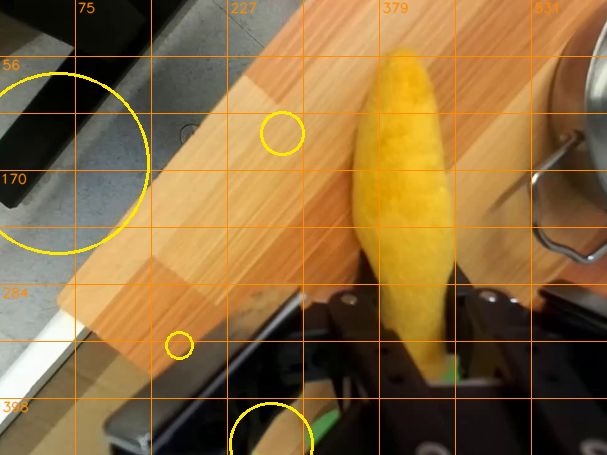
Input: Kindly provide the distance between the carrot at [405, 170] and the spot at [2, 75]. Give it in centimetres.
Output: around 78.8 centimeters
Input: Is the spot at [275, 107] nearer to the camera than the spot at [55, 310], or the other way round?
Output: the spot at [275, 107]
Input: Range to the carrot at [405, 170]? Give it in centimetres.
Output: around 14.2 centimeters
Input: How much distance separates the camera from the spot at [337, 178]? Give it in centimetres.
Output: around 18.0 centimeters
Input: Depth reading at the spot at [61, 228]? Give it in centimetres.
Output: around 76.4 centimeters
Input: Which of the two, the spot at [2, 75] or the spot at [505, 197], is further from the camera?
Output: the spot at [2, 75]
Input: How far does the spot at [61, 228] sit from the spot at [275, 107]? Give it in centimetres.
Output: around 70.1 centimeters
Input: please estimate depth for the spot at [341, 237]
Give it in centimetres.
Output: around 18.4 centimeters
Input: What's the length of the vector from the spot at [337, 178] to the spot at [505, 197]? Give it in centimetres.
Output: around 6.8 centimeters
